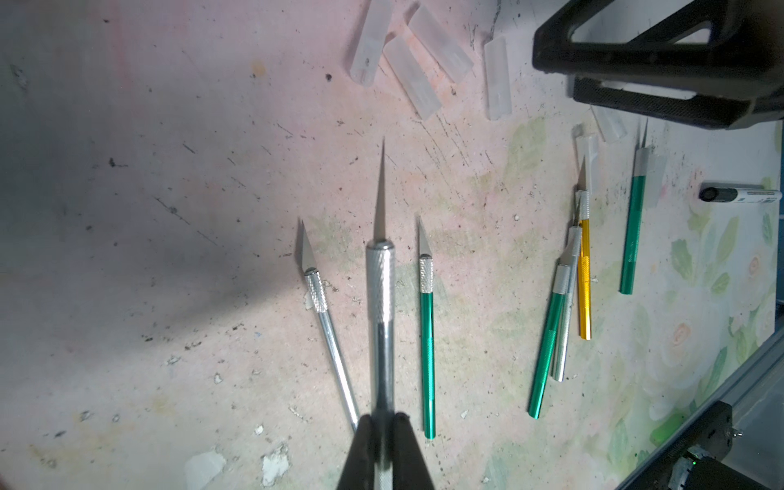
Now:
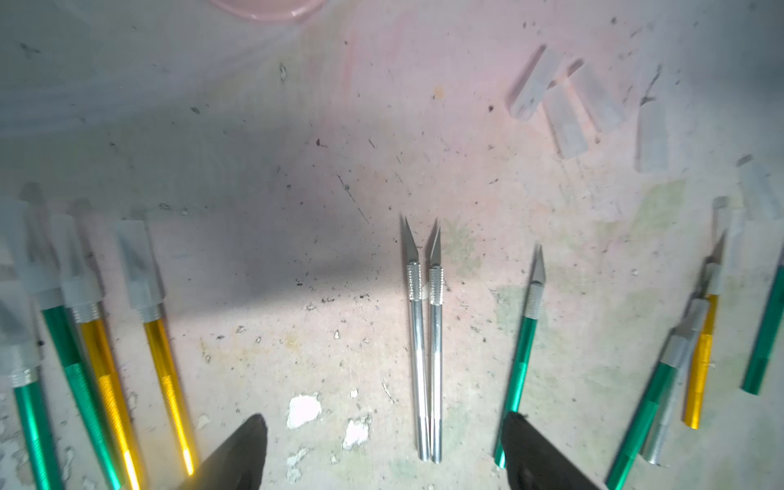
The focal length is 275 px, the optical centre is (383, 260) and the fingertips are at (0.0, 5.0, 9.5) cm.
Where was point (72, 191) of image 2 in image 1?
out of view
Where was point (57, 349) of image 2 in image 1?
out of view
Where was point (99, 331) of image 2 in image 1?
out of view
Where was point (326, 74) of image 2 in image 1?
[90, 69]
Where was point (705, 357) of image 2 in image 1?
[586, 276]
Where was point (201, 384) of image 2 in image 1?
out of view
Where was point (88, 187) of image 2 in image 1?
out of view
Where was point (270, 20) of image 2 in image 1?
out of view
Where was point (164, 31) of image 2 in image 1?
out of view
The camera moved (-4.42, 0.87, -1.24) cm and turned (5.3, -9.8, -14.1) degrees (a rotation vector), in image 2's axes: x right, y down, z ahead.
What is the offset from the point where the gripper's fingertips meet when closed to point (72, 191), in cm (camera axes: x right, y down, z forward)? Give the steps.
In image 1: out of view, so can't triangulate
Depth by eye ≈ 13.0 cm
Right of the camera ≈ -14.7 cm
Down from the camera ≈ -3.1 cm
From the fingertips = (right, down, depth) - fingertips = (-14.7, -3.1, 13.0) - (0.0, 5.0, 9.5) = (-14.7, -8.1, 3.5) cm
If I closed now, would that point be between the fingertips? no
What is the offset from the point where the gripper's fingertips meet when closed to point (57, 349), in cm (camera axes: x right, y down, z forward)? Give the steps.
In image 1: out of view, so can't triangulate
Depth by eye ≈ 13.4 cm
Right of the camera ≈ -16.0 cm
Down from the camera ≈ 4.0 cm
From the fingertips = (right, down, depth) - fingertips = (-16.0, 4.0, 13.4) - (0.0, 5.0, 9.5) = (-16.0, -1.0, 3.9) cm
If I closed now, would that point be between the fingertips? no
